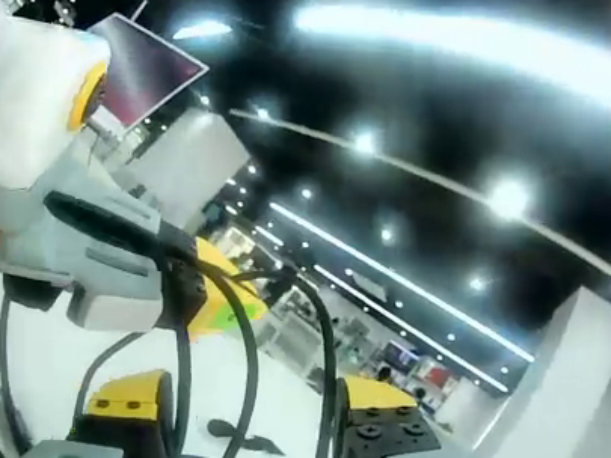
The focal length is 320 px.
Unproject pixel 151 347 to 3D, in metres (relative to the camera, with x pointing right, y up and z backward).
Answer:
(-0.191, -0.153, -0.353)

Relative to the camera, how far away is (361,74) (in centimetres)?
264.9

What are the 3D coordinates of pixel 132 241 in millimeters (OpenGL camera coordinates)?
(-73, -6, -121)

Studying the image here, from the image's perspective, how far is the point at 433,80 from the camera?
2.211m

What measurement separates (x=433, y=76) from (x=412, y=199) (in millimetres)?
1641

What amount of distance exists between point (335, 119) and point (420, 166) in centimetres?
104.9

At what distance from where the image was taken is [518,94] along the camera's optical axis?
1.759 metres

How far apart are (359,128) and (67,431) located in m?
3.410

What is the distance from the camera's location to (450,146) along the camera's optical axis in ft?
8.612

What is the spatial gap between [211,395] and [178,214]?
4.049 metres

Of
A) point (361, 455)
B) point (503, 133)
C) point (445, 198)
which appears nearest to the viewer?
point (361, 455)

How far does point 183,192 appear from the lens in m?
4.201

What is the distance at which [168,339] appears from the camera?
426 mm

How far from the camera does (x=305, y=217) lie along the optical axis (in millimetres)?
5369

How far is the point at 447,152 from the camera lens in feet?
8.882

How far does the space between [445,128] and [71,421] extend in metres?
2.919

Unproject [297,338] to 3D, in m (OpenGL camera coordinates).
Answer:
(-0.042, -0.803, -2.261)

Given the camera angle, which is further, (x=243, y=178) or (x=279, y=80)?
(x=243, y=178)

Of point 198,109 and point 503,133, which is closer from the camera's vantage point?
point 503,133

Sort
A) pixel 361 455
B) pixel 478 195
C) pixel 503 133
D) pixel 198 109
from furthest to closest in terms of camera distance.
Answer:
pixel 198 109 > pixel 478 195 > pixel 503 133 > pixel 361 455

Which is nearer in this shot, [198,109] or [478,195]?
[478,195]

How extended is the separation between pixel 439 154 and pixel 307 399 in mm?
2660

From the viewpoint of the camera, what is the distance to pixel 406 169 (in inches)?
115.53
